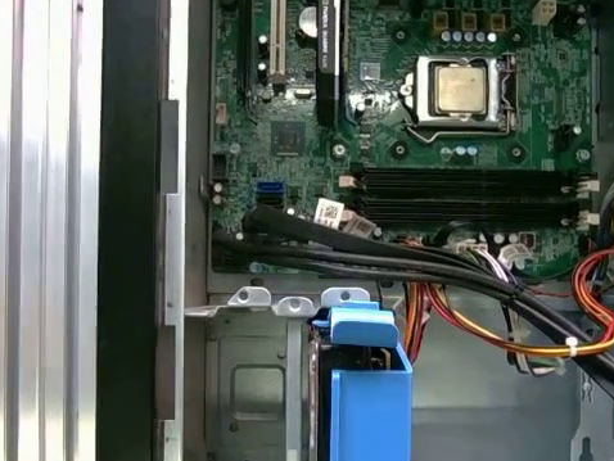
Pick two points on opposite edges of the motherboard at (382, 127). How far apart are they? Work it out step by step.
True size ≈ 24.4 cm
Edge pixels: (212, 127), (592, 127)
Apparent size = 592 - 212 = 380 px
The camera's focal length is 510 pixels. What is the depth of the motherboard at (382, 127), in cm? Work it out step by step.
Depth = focal length · true size / apparent size = 510 · 24.4 / 380 = 32.7 cm
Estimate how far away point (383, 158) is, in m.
0.321
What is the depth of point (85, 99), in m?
0.340
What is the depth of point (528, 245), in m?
0.315
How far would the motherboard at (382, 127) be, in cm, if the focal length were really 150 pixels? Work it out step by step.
Depth = focal length · true size / apparent size = 150 · 24.4 / 380 = 9.6 cm
